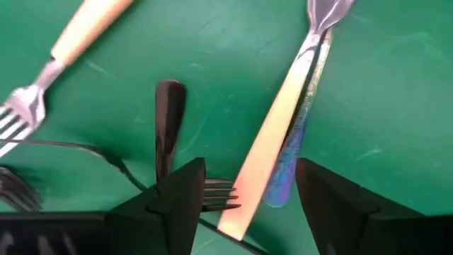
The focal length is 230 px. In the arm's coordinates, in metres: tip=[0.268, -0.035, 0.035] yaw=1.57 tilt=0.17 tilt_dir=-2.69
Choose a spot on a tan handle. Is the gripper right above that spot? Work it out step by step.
Tan handle: pixel (255, 172)
Where the gripper would land: (247, 143)
Error right in the picture ≈ 0.005 m
Error up in the picture ≈ -0.016 m
Picture right, in the arm's axes = (cos(yaw), sin(yaw)) = (cos(1.57), sin(1.57)) = (0.001, 1.000)
Picture up, in the arm's axes = (-sin(yaw), cos(yaw)) = (-1.000, 0.001)
Move = error right · picture right + error up · picture up = 0.005 · (0.001, 1.000) + (-0.016) · (-1.000, 0.001) = (0.016, 0.005) m
Target = tip + move = (0.268, -0.035) + (0.016, 0.005) = (0.284, -0.030) m
Distance to move = √(0.016² + 0.005²) = 0.017 m
Lined up (within 0.02 m)? 0.017 < 0.02, so yes
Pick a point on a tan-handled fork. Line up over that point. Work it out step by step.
Tan-handled fork: pixel (23, 110)
Where the gripper would land: (247, 143)
Error right in the picture ≈ -0.151 m
Error up in the picture ≈ 0.021 m
Picture right, in the arm's axes = (cos(yaw), sin(yaw)) = (cos(1.57), sin(1.57)) = (0.001, 1.000)
Picture up, in the arm's axes = (-sin(yaw), cos(yaw)) = (-1.000, 0.001)
Move = error right · picture right + error up · picture up = -0.151 · (0.001, 1.000) + 0.021 · (-1.000, 0.001) = (-0.021, -0.151) m
Target = tip + move = (0.268, -0.035) + (-0.021, -0.151) = (0.247, -0.186) m
Distance to move = √((-0.021)² + (-0.151)²) = 0.152 m
Lined up already (within 0.02 m)? 0.152 ≥ 0.02, so no
